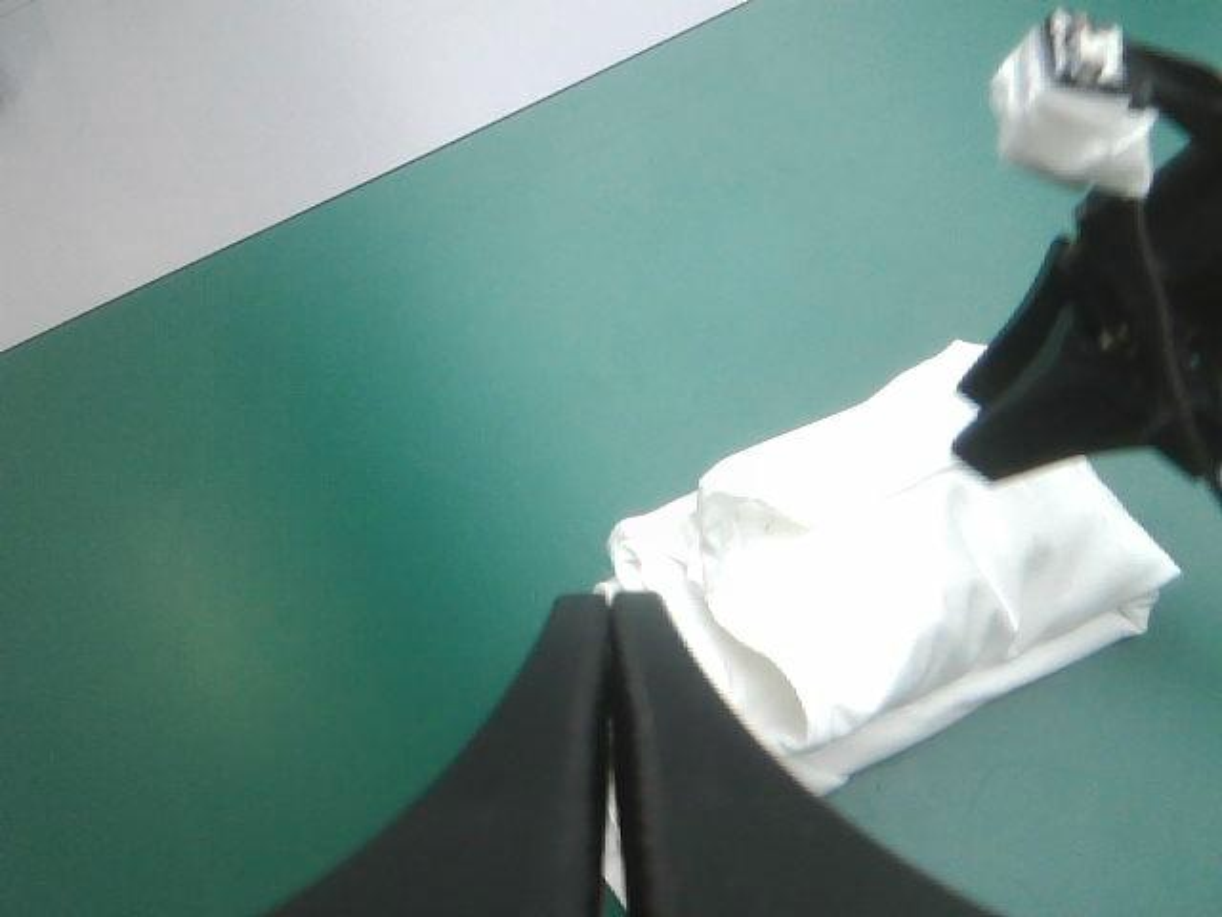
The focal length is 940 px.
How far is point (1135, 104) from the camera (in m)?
0.247
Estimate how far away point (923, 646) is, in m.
0.390
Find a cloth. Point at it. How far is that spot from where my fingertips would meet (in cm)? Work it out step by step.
Where the fingertips would meet: at (615, 659), depth ≈ 12.0 cm
Cloth: at (860, 591), depth ≈ 39.7 cm
Forward = object depth − fingertip depth = 39.7 − 12.0 = 27.7 cm
Right of the fingertips ≈ 10.6 cm
Down from the fingertips ≈ 4.4 cm
Straight-line distance = √(forward² + right² + down²) = √(27.7² + 10.6² + 4.4²) = 30.0 cm
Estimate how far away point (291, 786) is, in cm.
45.1
